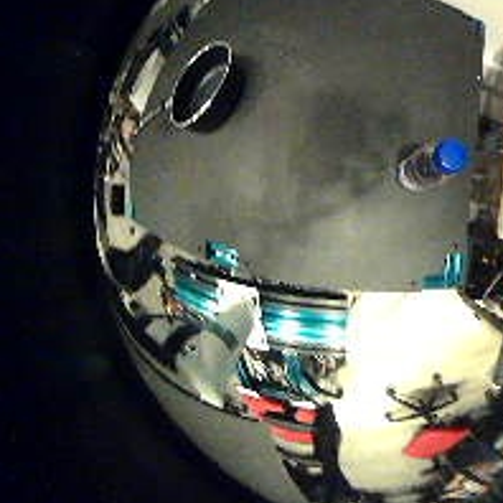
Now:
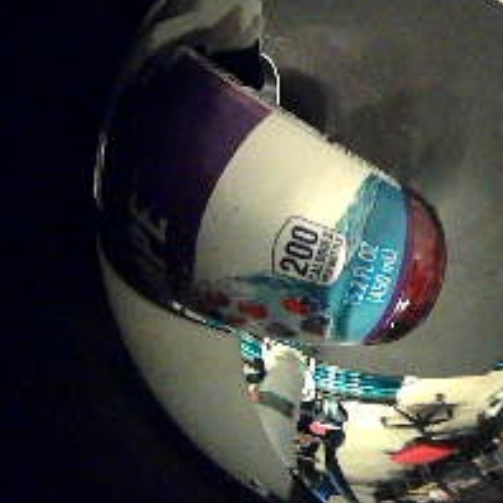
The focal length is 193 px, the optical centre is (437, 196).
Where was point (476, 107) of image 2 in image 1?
[359, 51]
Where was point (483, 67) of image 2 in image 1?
[367, 26]
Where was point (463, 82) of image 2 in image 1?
[349, 37]
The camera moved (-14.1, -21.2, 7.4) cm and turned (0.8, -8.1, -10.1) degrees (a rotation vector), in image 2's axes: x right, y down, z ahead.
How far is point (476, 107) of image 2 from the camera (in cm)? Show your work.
Match in image 1: (359, 51)
Lens distortion: too large to triangulate
Depth by eye ≈ 32.6 cm
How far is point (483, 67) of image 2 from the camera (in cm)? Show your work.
Match in image 1: (367, 26)
Lens distortion: too large to triangulate
Depth by eye ≈ 33.2 cm
